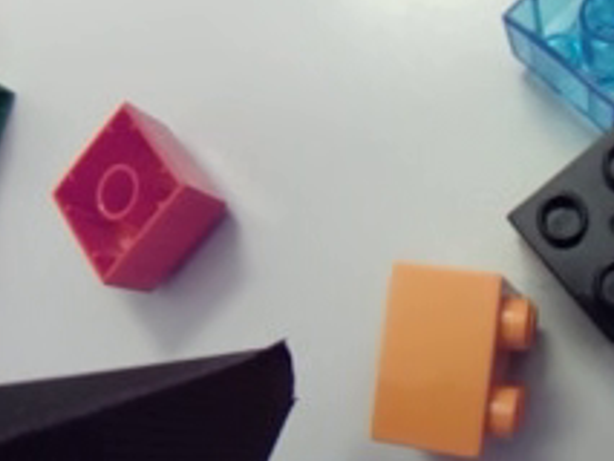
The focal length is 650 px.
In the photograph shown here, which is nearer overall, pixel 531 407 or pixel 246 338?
pixel 531 407

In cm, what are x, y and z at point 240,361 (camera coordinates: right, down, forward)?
(-1.0, 1.9, 9.6)

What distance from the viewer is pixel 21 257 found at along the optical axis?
0.636ft

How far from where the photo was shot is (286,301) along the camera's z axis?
6.03 inches

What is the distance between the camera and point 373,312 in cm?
14.4

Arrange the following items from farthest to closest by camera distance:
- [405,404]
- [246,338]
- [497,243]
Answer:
[246,338] > [497,243] > [405,404]

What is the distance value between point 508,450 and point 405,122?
77 millimetres

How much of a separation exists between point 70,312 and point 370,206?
3.73 inches

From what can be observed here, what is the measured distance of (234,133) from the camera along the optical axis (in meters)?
0.168

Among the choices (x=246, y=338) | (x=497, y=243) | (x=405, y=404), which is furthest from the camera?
(x=246, y=338)

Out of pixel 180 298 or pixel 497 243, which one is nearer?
pixel 497 243

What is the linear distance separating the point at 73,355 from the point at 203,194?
0.223 feet

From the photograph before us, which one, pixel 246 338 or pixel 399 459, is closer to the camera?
pixel 399 459

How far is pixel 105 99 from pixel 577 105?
136mm

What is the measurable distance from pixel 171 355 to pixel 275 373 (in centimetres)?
6.5

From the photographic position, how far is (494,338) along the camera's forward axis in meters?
0.103

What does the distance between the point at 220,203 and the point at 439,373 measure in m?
0.074

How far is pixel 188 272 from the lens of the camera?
0.166 metres

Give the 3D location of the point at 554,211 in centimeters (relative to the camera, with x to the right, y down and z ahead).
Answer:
(4.6, -0.3, 11.5)

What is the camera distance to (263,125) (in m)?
0.165

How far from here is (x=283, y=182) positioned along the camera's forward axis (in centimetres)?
15.9

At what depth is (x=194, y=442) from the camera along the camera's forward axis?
0.272 ft

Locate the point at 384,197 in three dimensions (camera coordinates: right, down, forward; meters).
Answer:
(0.018, -0.008, 0.148)
